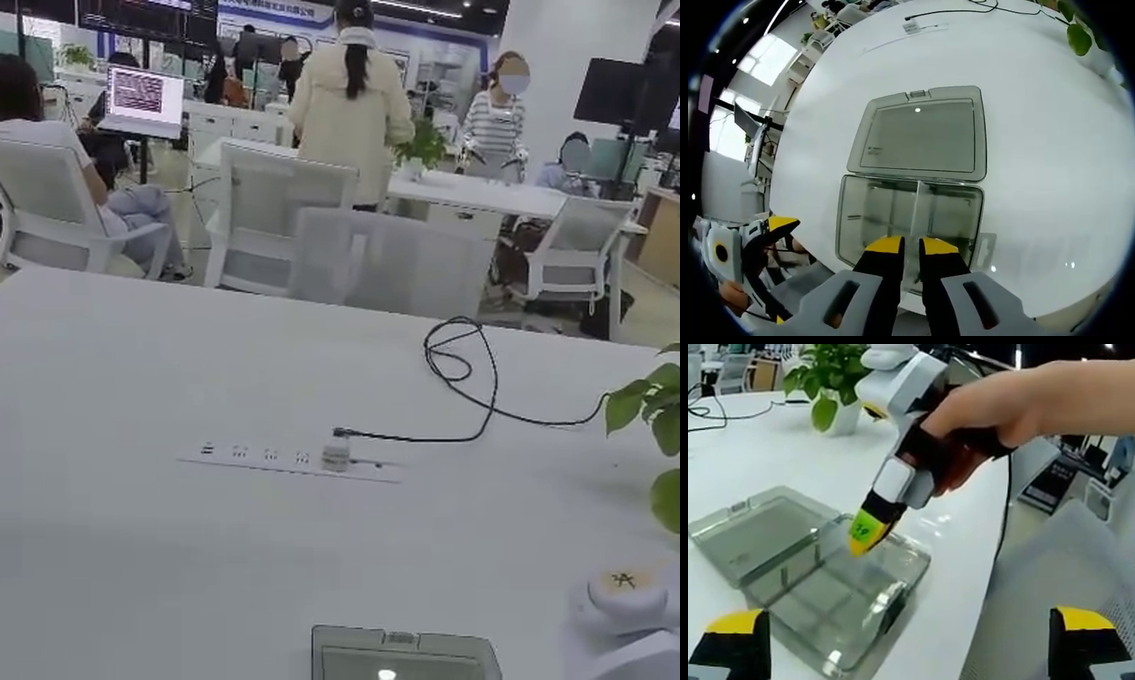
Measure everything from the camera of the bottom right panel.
(1) depth from camera for the plant at pixel [830, 373]
Round it. Tell me briefly.
Solution: 23 inches, roughly.
(2) depth from camera for point [753, 571]
Round it. Tell me briefly.
Solution: 8 inches, roughly.
(3) depth from camera for point [895, 382]
Round it. Tell me briefly.
Solution: 7 inches, roughly.
(4) depth from camera for point [792, 587]
Round it. Tell me briefly.
Solution: 9 inches, roughly.
(5) depth from camera for point [752, 647]
Round it. Tell me briefly.
Solution: 3 inches, roughly.
(6) depth from camera for point [970, 517]
Round it. Tell me briefly.
Solution: 20 inches, roughly.
